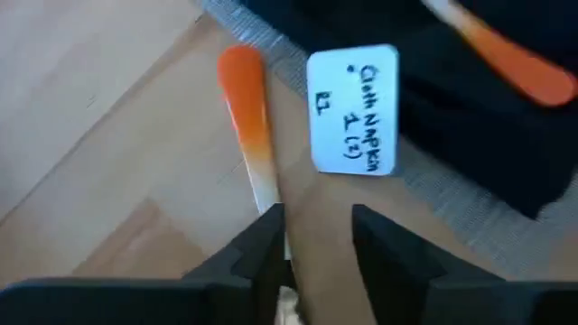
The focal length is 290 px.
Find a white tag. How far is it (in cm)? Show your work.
Position in the image: (354, 108)
Edges: (353, 47), (353, 173)
Size in the image = 173 - 47 = 126 px
True size ≈ 5.1 cm
Distance = focal length * true size / size in the image = 290 * 5.1 / 126 = 11.7 cm
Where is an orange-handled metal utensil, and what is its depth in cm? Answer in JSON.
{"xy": [250, 127], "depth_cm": 13.7}
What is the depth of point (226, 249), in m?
0.07
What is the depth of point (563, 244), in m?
0.12
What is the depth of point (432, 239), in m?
0.12
